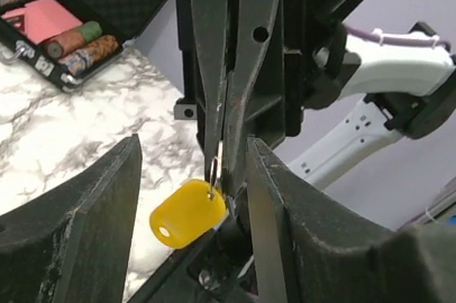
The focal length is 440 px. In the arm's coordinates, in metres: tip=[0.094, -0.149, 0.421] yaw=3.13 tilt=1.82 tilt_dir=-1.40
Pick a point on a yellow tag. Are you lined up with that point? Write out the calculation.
Yellow tag: pixel (190, 211)
Spot straight below the gripper: below the image
Offset right in the image ≈ 0.024 m
Offset up in the image ≈ 0.015 m
Image right, in the arm's axes = (cos(yaw), sin(yaw)) = (cos(3.13), sin(3.13)) = (-1.000, 0.012)
Image up, in the arm's axes = (-sin(yaw), cos(yaw)) = (-0.012, -1.000)
Move = offset right * image right + offset up * image up = 0.024 * (-1.000, 0.012) + 0.015 * (-0.012, -1.000) = (-0.024, -0.015) m
New position = tip + move = (0.094, -0.149) + (-0.024, -0.015) = (0.070, -0.164) m
Distance to move = sqrt((-0.024)^2 + (-0.015)^2) = 0.028 m
Lined up (within 0.02 m)? 0.028 >= 0.02, so no
